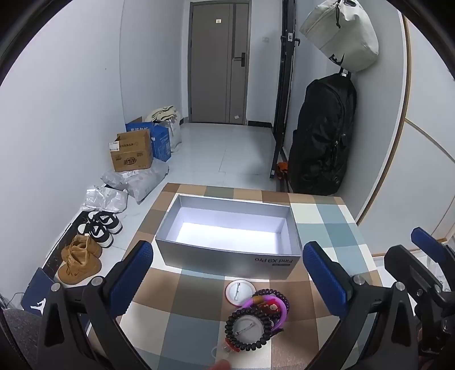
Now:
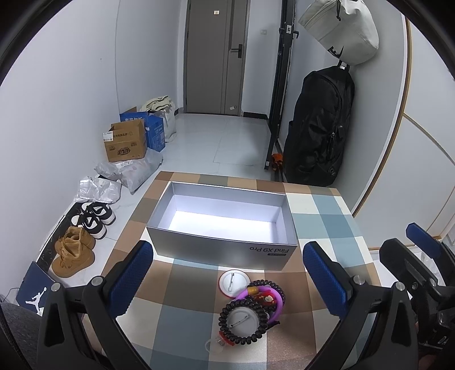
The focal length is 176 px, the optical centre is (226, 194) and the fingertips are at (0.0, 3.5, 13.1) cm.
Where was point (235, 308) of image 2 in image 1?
[241, 316]
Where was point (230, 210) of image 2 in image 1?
[236, 221]
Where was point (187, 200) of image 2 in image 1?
[194, 212]
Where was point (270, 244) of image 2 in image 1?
[274, 255]
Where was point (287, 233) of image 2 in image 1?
[292, 244]
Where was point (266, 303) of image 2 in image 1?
[271, 312]
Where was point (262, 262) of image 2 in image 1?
[267, 272]
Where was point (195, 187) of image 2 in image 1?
[202, 200]
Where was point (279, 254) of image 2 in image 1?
[283, 265]
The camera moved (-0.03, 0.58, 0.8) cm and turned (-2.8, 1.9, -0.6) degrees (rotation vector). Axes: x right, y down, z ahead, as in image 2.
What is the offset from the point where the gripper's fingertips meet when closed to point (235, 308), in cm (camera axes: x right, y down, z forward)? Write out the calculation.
Match in image 1: (241, 316)
Lens distortion: too large to triangulate
Depth ≈ 15.3 cm
Right of the camera ≈ 0.9 cm
Down from the camera ≈ 11.8 cm
From the fingertips = (right, down, depth) - fingertips = (0.9, 11.8, 15.3) - (0.0, 3.5, 13.1) = (0.9, 8.3, 2.2) cm
Between the fingers? no
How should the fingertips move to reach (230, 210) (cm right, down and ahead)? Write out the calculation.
Match in image 1: (236, 221)
Lens distortion: small
Without the rotation = (236, 221) rotated by (2.8, -1.9, 0.6) degrees = (230, 212)
Disparity in y = 212 - 210 = 2 px, too small to triangulate
Depth ≈ 28.5 cm
Right of the camera = (x - centre x) * depth / focal length = (230 - 226) * 28.5 / 176 = 0.6 cm
Down from the camera = (y - centre y) * depth / focal length = (210 - 194) * 28.5 / 176 = 2.6 cm
From the fingertips = (right, down, depth) - fingertips = (0.6, 2.6, 28.5) - (0.0, 3.5, 13.1) = (0.6, -0.9, 15.4) cm
Between the fingers? no
